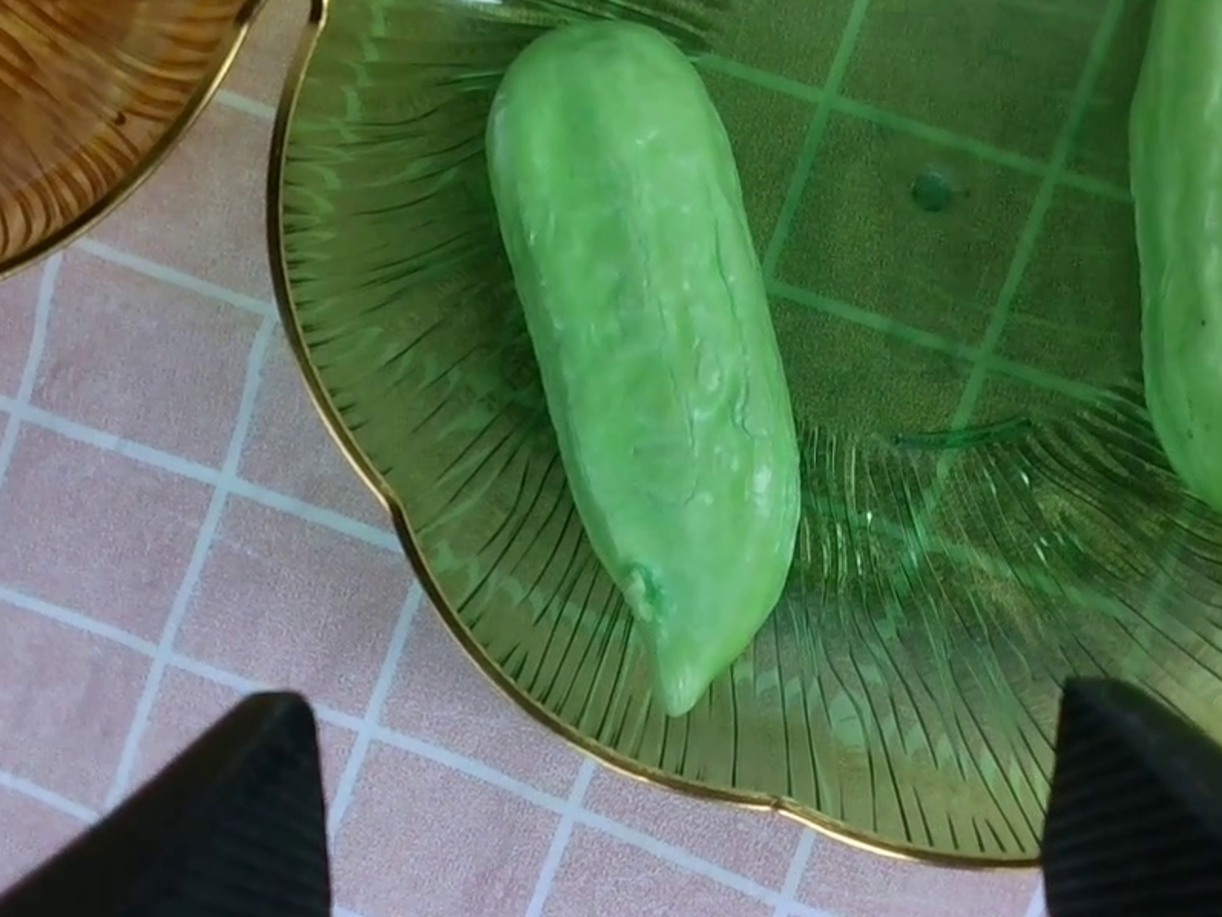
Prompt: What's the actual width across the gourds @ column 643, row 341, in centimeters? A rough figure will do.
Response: 4 cm.

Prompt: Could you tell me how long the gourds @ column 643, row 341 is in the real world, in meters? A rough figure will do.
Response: 0.12 m.

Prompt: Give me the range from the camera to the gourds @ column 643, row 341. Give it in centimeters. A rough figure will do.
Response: 25 cm.

